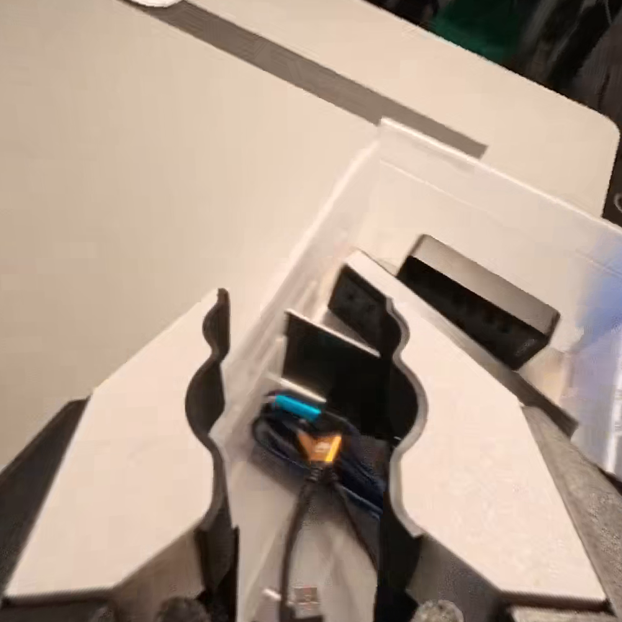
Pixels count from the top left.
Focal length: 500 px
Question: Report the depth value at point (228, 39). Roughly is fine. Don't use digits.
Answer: twenty inches

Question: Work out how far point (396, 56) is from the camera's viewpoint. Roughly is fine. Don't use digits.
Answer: twenty-two inches

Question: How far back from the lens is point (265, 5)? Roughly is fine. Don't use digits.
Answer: twenty-two inches

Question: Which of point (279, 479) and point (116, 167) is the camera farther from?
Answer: point (116, 167)

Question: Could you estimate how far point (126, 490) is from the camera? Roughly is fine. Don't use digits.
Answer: three inches

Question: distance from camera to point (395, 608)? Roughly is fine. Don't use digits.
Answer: ten inches

